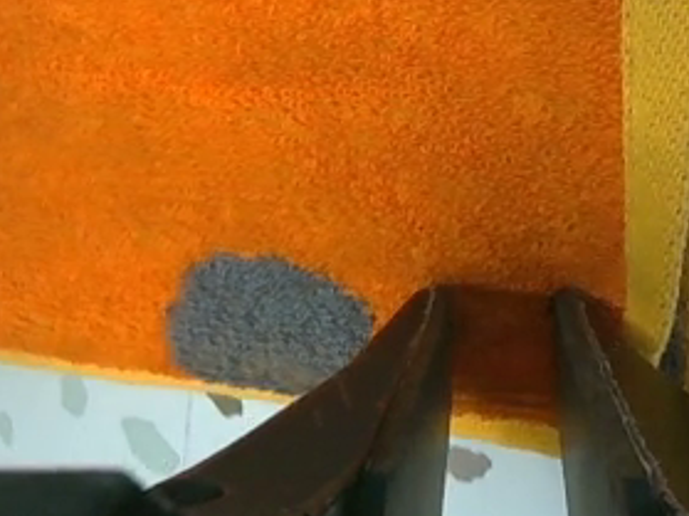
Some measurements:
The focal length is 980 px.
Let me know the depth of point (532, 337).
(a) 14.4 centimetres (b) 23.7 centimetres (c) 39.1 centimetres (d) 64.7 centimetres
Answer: a
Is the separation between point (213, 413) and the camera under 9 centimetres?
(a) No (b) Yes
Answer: a
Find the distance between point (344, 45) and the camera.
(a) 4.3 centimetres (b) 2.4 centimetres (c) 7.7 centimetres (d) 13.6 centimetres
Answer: d
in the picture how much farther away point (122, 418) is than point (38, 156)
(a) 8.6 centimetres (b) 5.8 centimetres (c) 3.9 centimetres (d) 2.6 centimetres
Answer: c
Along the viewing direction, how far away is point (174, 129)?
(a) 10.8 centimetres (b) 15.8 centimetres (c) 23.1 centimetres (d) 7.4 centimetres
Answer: b
